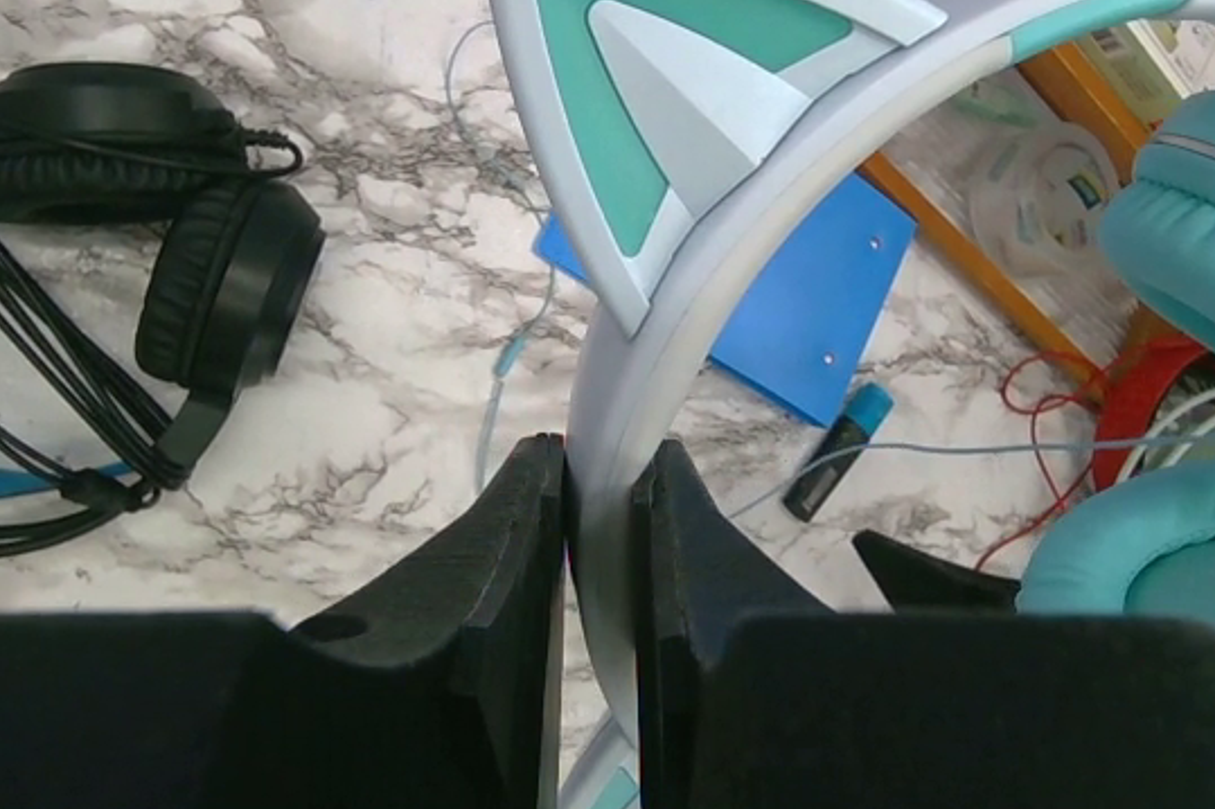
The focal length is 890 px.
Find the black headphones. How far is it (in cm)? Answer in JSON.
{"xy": [71, 143], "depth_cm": 32.1}
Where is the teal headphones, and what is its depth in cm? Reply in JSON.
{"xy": [708, 68], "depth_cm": 10.5}
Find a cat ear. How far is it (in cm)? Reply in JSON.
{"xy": [672, 39], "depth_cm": 10.4}
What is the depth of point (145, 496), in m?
0.412
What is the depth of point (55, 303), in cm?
39.7
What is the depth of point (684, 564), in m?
0.089
